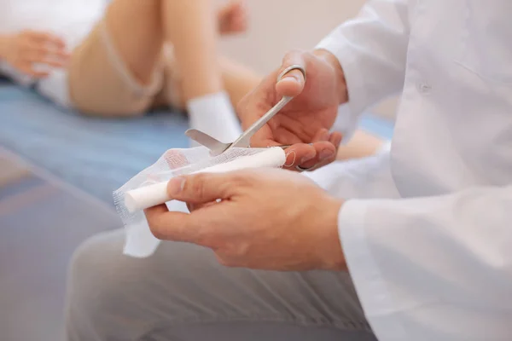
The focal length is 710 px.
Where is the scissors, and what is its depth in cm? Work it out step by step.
Pixel: (250, 130)
Edges: (208, 148), (305, 80)
Size in pixels = sqrt((305 - 208)**2 + (148 - 80)**2) = 118 px
Physical size ~ 9.4 cm
Distance from the camera = focal length * physical size / size in pixels = 710 * 9.4 / 118 = 56.6 cm
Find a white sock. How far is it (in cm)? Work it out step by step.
Pixel: (214, 117)
Edges: (190, 100), (239, 135)
Size in pixels = sqrt((239 - 190)**2 + (135 - 100)**2) = 60 px
Physical size ~ 8.1 cm
Distance from the camera = focal length * physical size / size in pixels = 710 * 8.1 / 60 = 95.8 cm
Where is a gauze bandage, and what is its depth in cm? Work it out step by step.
Pixel: (170, 169)
Edges: (120, 216), (277, 147)
Size in pixels = sqrt((277 - 120)**2 + (216 - 147)**2) = 171 px
Physical size ~ 13.2 cm
Distance from the camera = focal length * physical size / size in pixels = 710 * 13.2 / 171 = 54.8 cm
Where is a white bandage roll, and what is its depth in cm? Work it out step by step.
Pixel: (237, 164)
Edges: (125, 203), (283, 152)
Size in pixels = sqrt((283 - 125)**2 + (203 - 152)**2) = 166 px
Physical size ~ 11.8 cm
Distance from the camera = focal length * physical size / size in pixels = 710 * 11.8 / 166 = 50.5 cm
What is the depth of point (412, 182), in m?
0.585
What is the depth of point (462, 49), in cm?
56.5
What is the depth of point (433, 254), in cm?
48.3
